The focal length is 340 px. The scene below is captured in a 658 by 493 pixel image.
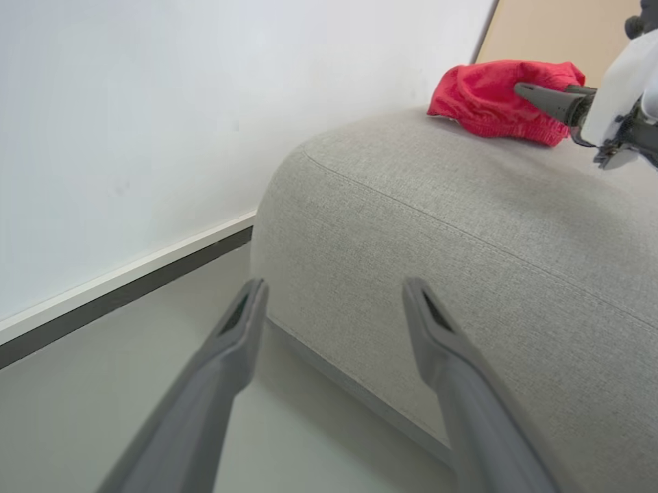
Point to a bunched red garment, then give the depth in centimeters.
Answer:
[491,99], 38.8 centimeters

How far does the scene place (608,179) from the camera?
378 mm

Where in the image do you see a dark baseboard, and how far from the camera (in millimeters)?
[64,325], 474 millimeters

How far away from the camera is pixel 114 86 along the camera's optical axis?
0.400m

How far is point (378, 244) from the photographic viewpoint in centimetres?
32.0

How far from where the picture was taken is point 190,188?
1.858 feet

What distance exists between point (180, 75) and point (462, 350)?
0.518 meters

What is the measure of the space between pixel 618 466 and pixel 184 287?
627 millimetres

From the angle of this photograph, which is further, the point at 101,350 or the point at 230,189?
the point at 230,189

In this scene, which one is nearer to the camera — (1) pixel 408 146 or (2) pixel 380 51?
(1) pixel 408 146

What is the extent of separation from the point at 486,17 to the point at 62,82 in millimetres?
1470

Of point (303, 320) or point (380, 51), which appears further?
point (380, 51)

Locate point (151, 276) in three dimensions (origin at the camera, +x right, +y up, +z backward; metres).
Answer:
(-0.308, -0.053, -0.573)

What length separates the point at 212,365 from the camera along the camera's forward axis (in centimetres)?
7.2

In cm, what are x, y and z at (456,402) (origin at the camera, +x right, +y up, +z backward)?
(2.7, -3.3, -6.8)

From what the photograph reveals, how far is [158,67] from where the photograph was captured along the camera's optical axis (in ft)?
1.413

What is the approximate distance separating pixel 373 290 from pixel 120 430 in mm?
357

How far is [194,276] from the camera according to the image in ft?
2.105

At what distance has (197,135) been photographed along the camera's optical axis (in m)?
0.527
